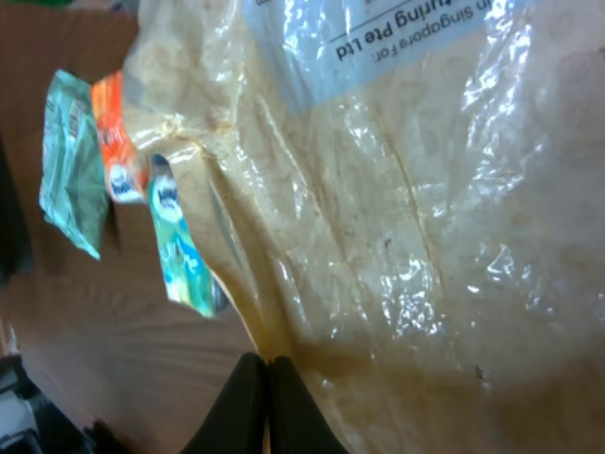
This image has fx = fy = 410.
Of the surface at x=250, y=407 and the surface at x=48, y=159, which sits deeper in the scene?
the surface at x=48, y=159
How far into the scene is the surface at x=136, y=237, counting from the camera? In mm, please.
308 millimeters
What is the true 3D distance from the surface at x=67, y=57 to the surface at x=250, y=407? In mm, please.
348 millimeters
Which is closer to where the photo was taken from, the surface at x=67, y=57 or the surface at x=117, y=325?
the surface at x=67, y=57
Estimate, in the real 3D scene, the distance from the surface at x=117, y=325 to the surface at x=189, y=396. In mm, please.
116 millimeters
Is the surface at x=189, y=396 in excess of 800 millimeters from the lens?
no
